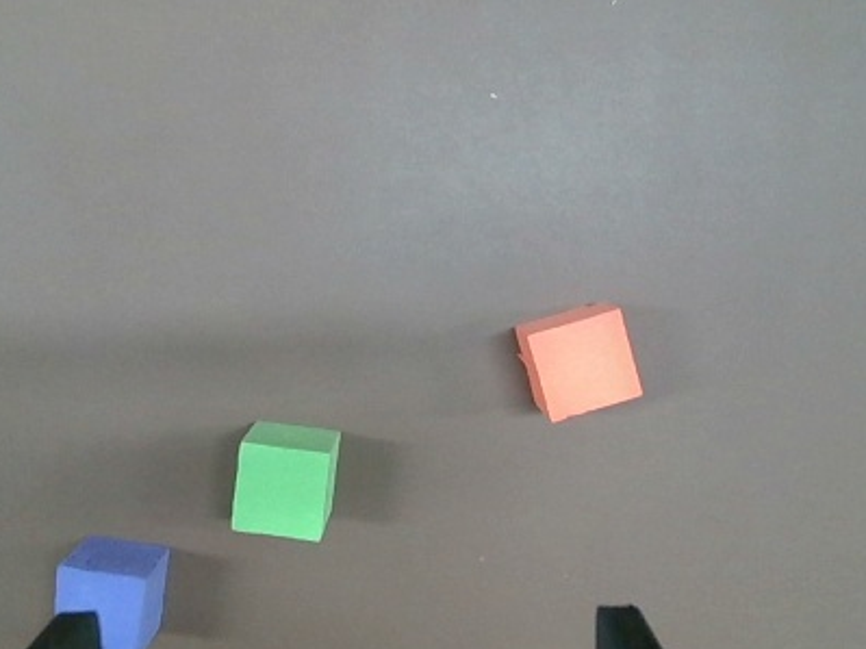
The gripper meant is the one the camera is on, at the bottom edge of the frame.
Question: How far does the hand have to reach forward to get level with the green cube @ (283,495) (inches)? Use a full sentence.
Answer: Depth-wise, along the approach, the green cube @ (283,495) lies in front of the fingers by 14.5 in.

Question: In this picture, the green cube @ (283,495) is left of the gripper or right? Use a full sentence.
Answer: To grasp the green cube @ (283,495), the jaws have to slide left.

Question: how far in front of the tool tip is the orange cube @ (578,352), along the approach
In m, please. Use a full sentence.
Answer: The approach depth from the fingertips to the orange cube @ (578,352) is about 0.365 m.

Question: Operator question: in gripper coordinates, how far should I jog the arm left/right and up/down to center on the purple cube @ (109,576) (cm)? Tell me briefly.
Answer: Go 18.0 cm left and 15.6 cm down.

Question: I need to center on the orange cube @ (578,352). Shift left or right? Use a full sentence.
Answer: Relative to my fingers, the orange cube @ (578,352) is on my right.

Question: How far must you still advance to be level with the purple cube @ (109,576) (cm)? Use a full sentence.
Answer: Only counting the approach direction, the purple cube @ (109,576) is forward of the fingertip plane by 37.0 cm.

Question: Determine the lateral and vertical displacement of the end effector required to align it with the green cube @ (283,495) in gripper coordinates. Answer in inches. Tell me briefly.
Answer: Shift 2.6 in left and 4.0 in down.

